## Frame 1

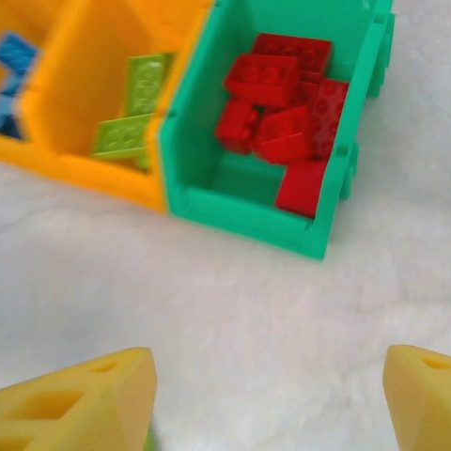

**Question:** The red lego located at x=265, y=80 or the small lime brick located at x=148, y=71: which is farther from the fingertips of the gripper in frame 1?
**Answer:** The small lime brick.

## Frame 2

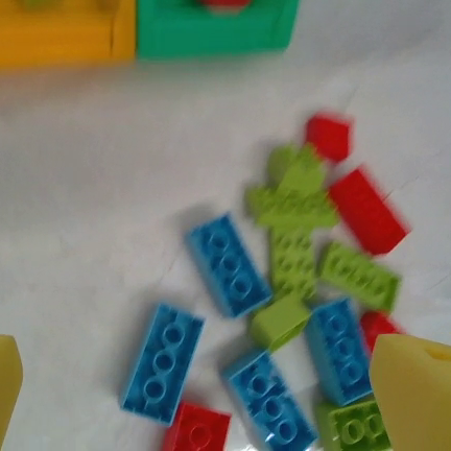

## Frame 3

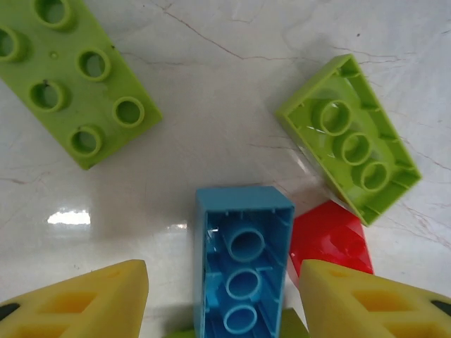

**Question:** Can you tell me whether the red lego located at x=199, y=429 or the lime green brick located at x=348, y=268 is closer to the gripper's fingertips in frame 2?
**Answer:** The red lego.

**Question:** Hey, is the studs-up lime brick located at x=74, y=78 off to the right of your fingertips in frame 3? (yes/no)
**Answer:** No.

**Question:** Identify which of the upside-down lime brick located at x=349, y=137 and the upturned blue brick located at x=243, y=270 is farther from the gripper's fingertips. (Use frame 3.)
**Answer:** The upside-down lime brick.

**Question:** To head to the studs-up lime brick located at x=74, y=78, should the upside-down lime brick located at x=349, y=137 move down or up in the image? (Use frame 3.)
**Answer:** Up.

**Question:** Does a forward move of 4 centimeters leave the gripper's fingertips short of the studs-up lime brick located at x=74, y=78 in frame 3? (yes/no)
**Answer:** No.

